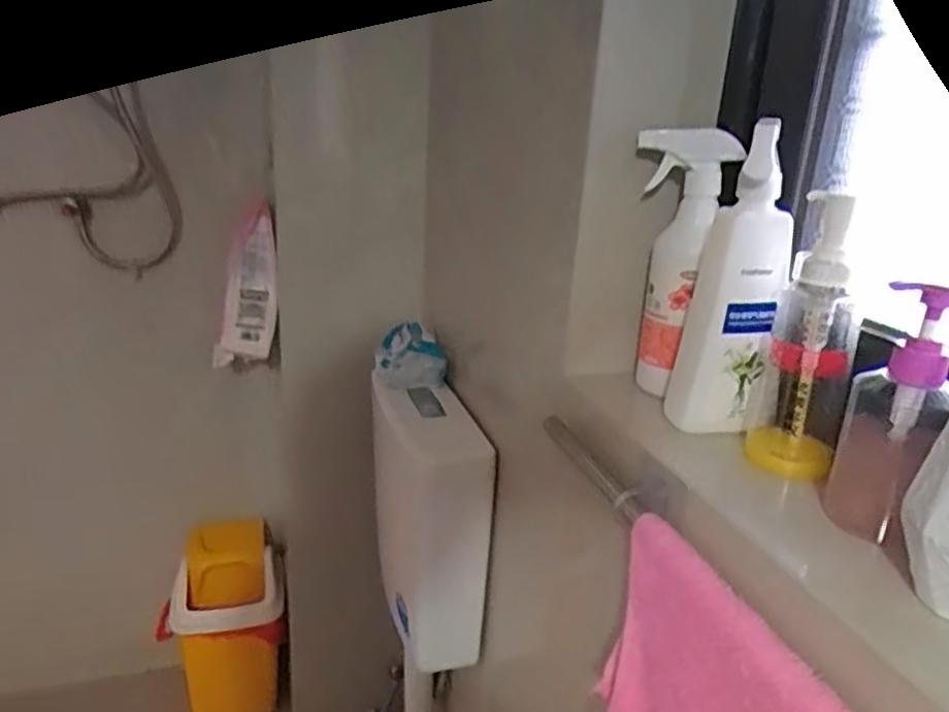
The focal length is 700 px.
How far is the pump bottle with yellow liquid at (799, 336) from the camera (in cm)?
51.0
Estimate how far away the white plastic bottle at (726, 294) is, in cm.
55.9
